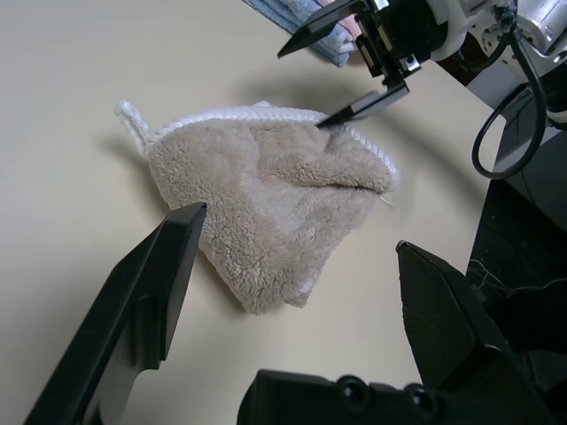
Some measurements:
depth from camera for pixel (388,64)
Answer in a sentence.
Seen from the camera, pixel (388,64) lies at a depth of 29.9 centimetres.
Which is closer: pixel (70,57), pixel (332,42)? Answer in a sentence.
Weighing pixel (70,57) against pixel (332,42) for camera distance, the nearer is pixel (70,57).
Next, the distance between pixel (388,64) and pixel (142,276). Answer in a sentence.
The estimated distance from pixel (142,276) to pixel (388,64) is 28.9 centimetres.
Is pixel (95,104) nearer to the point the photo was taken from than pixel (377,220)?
Yes.
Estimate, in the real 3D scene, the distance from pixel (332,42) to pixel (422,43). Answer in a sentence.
A string stretched from pixel (332,42) to pixel (422,43) would measure 18.1 centimetres.
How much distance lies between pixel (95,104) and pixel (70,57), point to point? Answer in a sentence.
As the crow flies, pixel (95,104) to pixel (70,57) is 5.6 centimetres.
